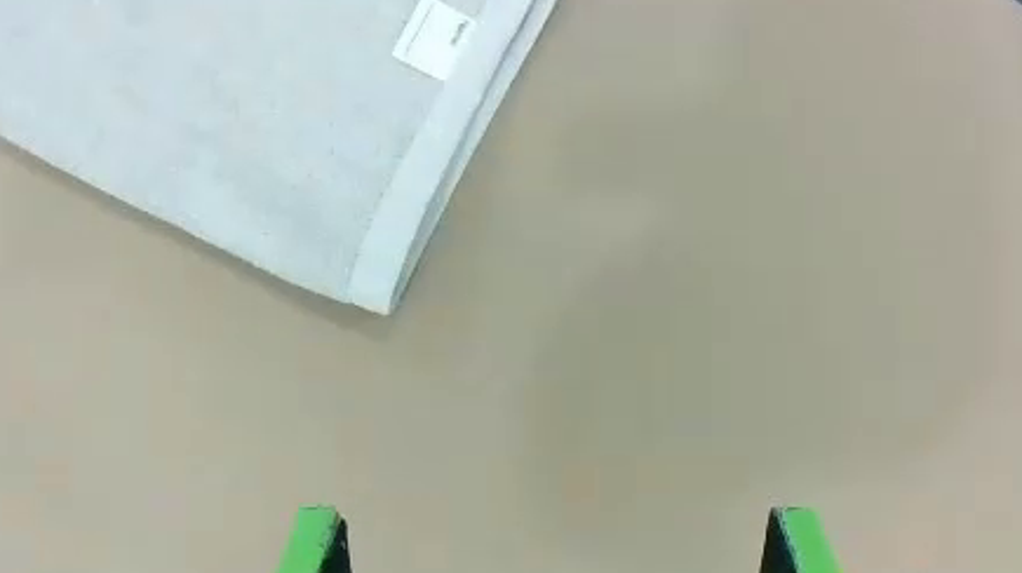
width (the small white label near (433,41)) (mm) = 27
